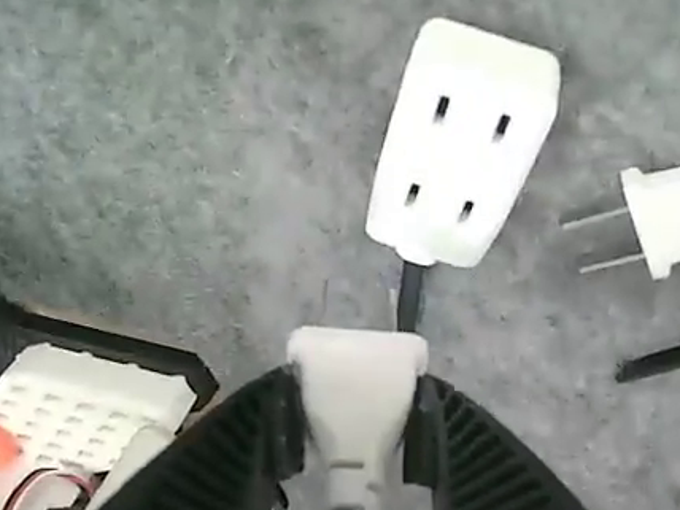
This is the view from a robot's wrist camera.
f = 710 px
Given pixel 386,363 and pixel 409,10, return the one farther from the camera.
A: pixel 409,10 B: pixel 386,363
-> A
Given pixel 571,81 and pixel 180,164, return the one farther from the camera.
A: pixel 571,81 B: pixel 180,164
-> B
What's the spatial distance between pixel 270,140 and pixel 409,10?
A: 5 centimeters B: 9 centimeters
-> A
Say the depth of pixel 560,178.
A: 18 centimeters B: 35 centimeters C: 70 centimeters
-> A
